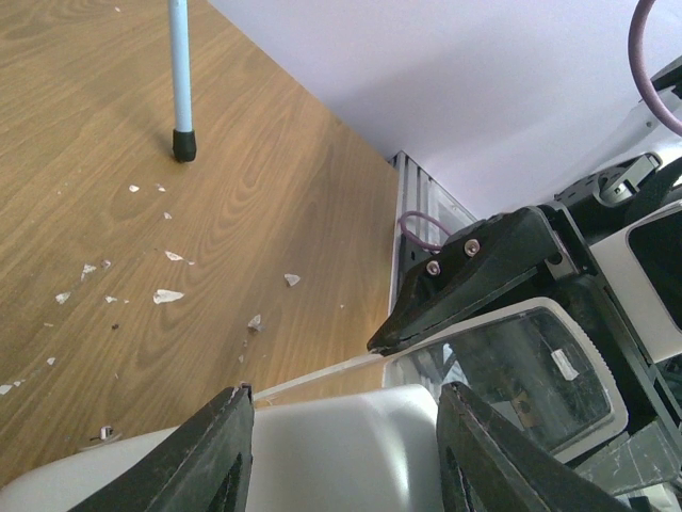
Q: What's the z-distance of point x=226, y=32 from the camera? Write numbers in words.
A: Fifty-three centimetres
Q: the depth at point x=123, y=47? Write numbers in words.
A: Thirty-nine centimetres
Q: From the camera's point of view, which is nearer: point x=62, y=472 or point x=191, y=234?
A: Point x=62, y=472
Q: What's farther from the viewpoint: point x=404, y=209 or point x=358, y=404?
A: Point x=404, y=209
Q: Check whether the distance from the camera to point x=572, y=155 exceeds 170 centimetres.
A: No
